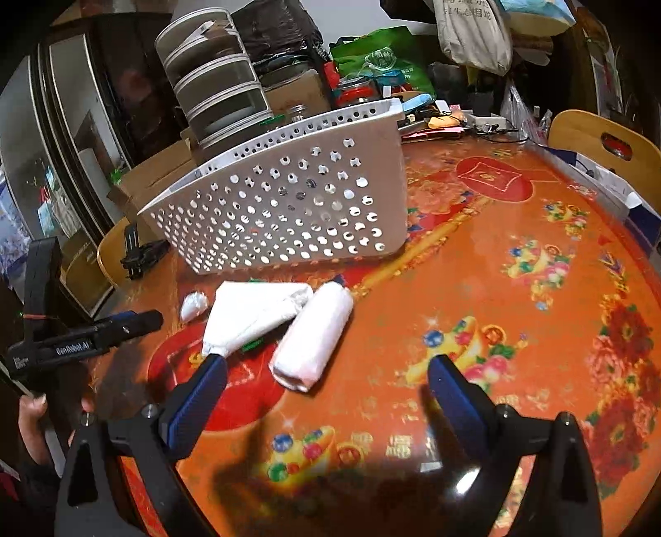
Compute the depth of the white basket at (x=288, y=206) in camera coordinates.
7.4 inches
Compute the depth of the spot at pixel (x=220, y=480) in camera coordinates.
4.7 inches
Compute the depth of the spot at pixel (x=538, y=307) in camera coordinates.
5.3 inches
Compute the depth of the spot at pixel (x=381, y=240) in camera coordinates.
8.0 inches
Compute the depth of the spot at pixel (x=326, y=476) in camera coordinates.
4.4 inches
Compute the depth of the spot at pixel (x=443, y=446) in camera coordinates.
4.1 inches
